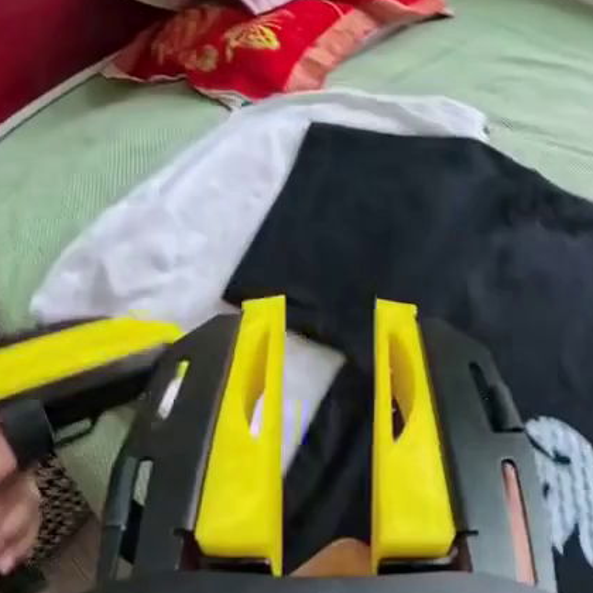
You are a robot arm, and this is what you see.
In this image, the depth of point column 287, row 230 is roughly 11.8 in.
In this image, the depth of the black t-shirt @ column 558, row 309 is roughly 10.0 in.
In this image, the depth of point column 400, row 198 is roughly 11.5 in.
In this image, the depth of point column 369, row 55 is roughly 22.7 in.
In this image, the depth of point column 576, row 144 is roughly 14.9 in.
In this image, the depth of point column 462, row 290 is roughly 10.6 in.
